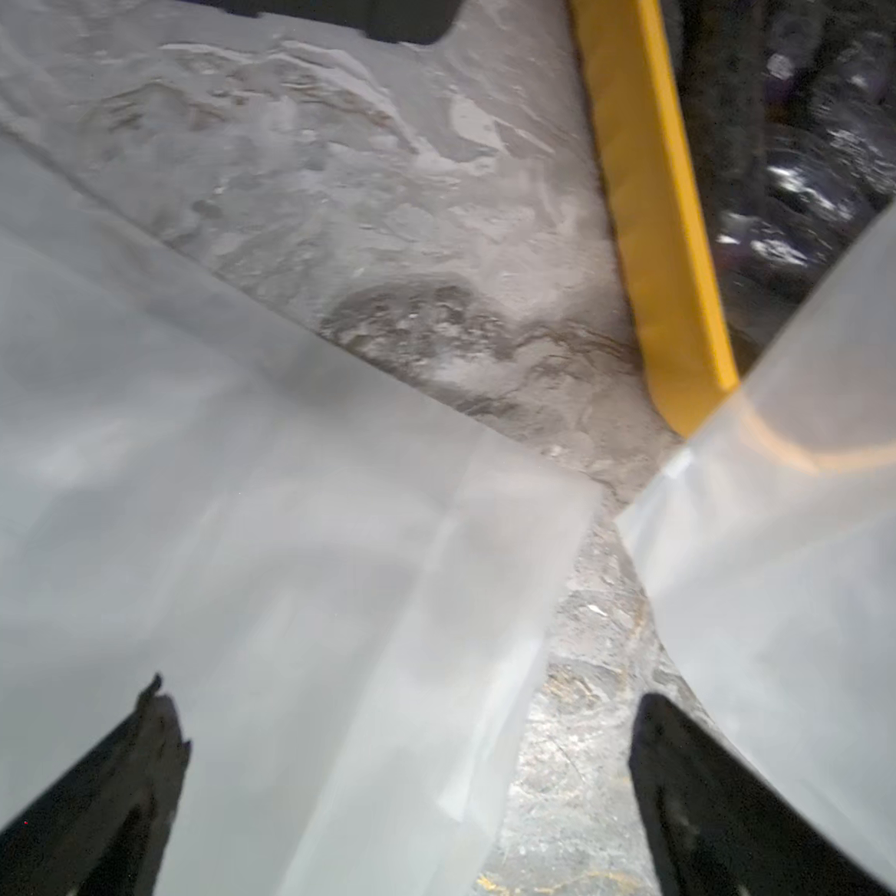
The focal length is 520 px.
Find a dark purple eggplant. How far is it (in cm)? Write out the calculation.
Location: (806, 183)
Edge pixels: (794, 209), (833, 152)
Size in pixels = sqrt((833 - 794)^2 + (209 - 152)^2) = 69 px
Real size: about 3.6 cm
Distance = focal length * real size / size in pixels = 520 * 3.6 / 69 = 27.1 cm
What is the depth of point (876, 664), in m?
0.296
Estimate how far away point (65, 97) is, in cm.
22.9
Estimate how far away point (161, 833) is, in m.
0.088
